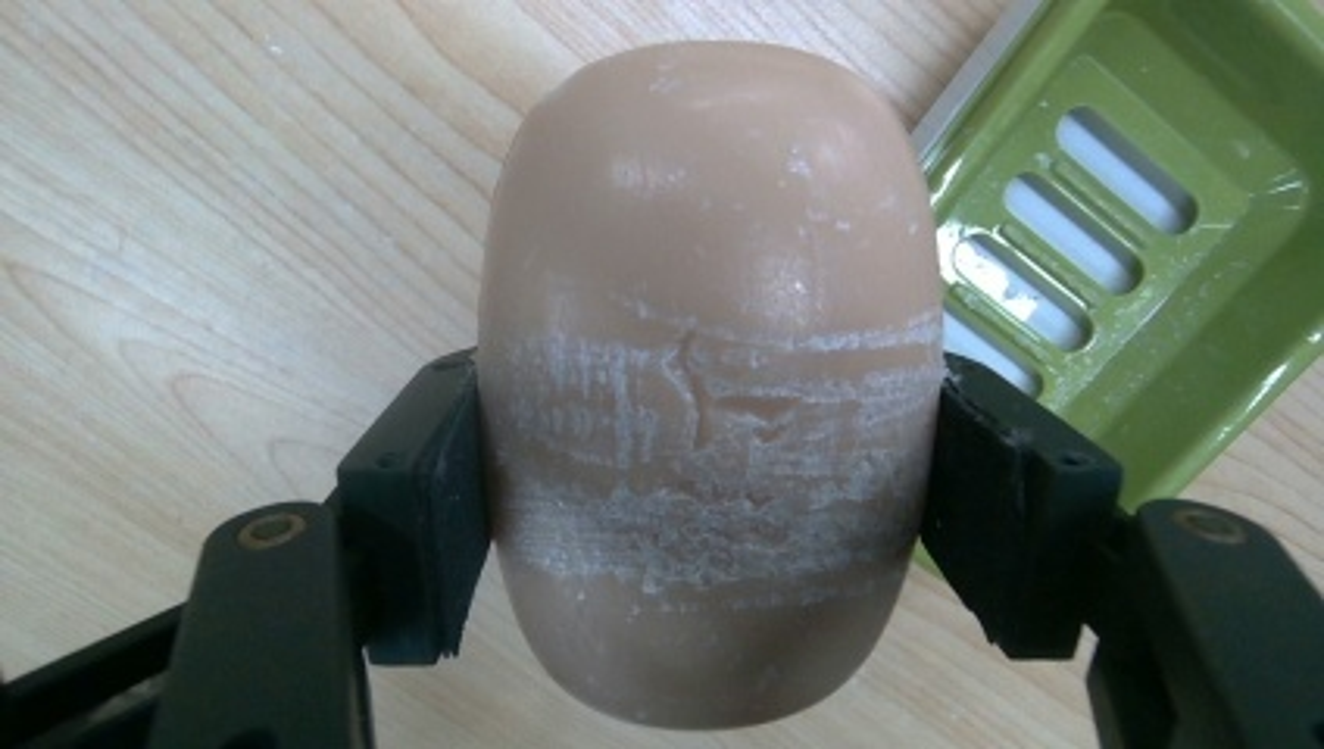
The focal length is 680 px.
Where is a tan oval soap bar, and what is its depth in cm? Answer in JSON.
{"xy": [710, 319], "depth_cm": 6.8}
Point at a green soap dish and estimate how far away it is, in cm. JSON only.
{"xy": [1119, 135], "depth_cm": 15.5}
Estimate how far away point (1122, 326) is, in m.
0.17
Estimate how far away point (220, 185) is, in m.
0.16
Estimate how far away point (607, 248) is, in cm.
6.8
